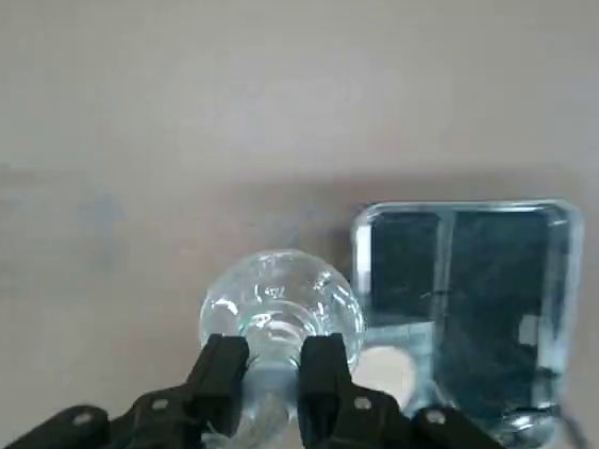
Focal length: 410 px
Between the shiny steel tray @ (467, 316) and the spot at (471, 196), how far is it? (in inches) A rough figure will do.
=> 5 inches
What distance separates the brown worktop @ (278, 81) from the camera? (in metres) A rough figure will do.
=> 0.39 metres
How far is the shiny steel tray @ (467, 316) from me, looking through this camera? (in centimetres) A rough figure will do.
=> 42 centimetres
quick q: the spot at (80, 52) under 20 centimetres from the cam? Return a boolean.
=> false
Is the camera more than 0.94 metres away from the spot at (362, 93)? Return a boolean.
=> false
